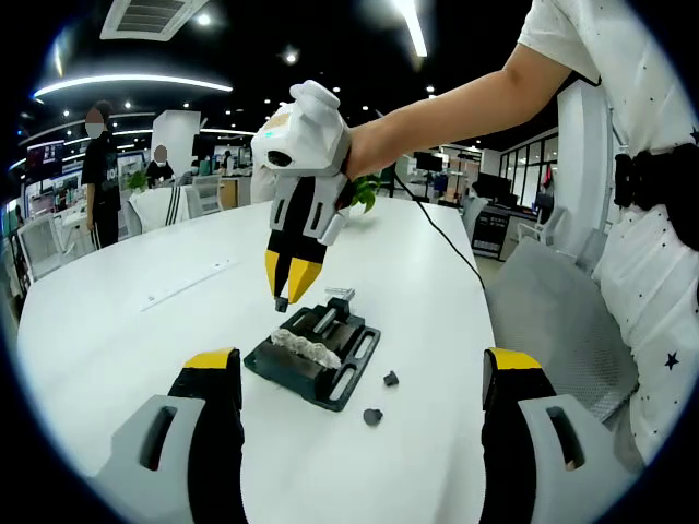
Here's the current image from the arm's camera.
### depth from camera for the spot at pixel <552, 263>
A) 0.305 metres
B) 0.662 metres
A

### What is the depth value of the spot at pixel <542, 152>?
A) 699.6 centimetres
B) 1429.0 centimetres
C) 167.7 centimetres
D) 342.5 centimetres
D

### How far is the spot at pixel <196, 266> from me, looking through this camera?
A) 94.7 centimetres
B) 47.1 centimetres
B

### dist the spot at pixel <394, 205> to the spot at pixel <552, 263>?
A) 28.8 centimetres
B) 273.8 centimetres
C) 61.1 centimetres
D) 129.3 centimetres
D

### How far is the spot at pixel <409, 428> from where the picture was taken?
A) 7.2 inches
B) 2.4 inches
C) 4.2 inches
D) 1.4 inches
A

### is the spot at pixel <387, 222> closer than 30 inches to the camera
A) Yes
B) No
B

